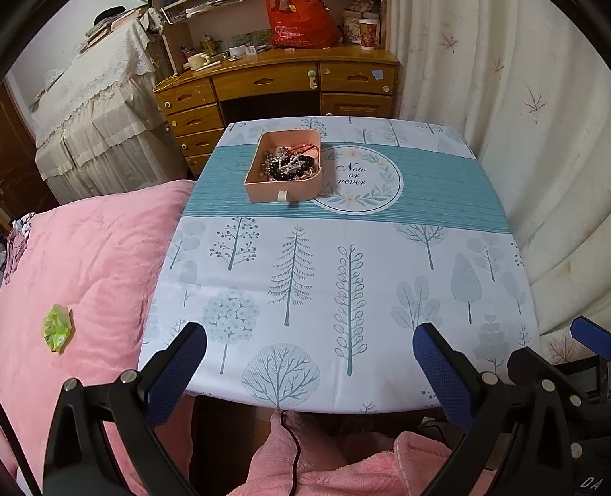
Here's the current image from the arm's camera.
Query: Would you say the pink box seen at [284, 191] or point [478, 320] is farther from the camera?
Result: pink box seen at [284, 191]
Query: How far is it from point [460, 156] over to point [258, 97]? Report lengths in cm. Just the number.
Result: 96.8
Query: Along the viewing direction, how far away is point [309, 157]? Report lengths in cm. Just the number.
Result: 46.1
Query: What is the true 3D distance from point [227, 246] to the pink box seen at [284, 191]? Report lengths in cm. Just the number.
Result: 13.4
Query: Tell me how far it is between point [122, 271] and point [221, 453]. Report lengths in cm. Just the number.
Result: 82.0
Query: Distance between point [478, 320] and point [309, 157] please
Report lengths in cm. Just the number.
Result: 41.8
